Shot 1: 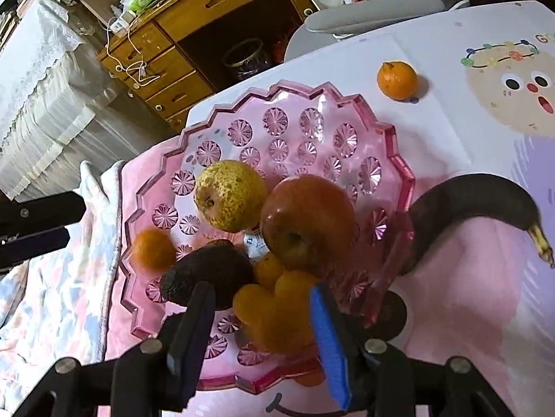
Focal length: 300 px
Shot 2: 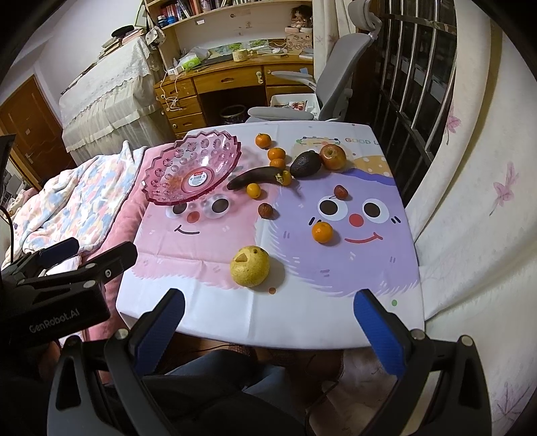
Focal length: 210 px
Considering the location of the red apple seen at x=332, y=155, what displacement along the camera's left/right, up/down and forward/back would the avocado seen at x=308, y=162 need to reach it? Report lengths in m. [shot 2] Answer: Right 0.060 m; up 0.024 m; forward 0.001 m.
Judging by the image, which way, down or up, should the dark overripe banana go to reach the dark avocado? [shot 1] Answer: Down.
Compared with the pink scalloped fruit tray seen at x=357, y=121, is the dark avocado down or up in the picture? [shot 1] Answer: Down.
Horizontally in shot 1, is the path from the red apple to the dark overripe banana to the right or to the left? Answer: Right.
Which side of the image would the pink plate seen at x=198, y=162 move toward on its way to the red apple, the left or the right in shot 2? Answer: Right.
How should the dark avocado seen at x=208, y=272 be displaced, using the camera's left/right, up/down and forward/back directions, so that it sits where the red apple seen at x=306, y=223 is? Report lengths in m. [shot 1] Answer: Right 0.070 m; up 0.040 m; back 0.041 m.
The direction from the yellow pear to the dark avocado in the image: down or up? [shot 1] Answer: Down.
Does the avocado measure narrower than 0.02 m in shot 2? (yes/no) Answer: No.
